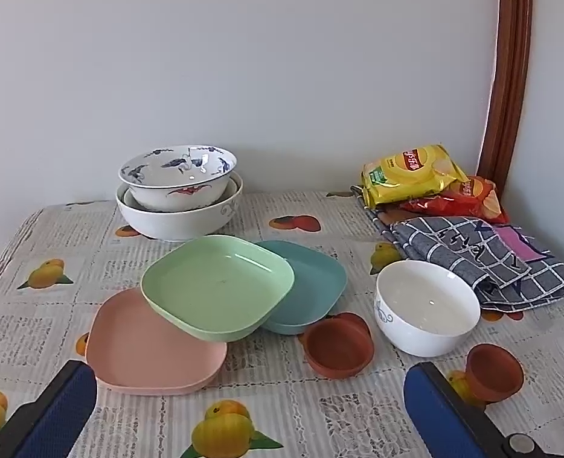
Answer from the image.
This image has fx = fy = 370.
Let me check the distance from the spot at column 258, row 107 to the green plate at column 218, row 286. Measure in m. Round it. 0.37
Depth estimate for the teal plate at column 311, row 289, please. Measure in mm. 449
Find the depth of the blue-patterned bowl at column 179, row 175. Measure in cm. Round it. 62
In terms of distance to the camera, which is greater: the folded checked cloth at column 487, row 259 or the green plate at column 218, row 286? folded checked cloth
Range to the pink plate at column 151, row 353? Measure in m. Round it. 0.35
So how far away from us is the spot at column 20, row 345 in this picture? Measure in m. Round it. 0.33
